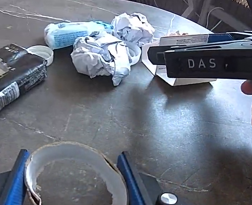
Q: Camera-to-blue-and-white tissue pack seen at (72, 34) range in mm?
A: 213 millimeters
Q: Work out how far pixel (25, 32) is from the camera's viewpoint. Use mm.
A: 256 millimeters
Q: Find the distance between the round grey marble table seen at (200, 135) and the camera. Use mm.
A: 187 millimeters
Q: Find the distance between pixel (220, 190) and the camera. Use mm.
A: 150 millimeters
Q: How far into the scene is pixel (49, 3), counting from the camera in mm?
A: 345 millimeters
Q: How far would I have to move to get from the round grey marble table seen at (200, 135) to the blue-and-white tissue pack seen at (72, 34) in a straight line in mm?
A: 159 millimeters
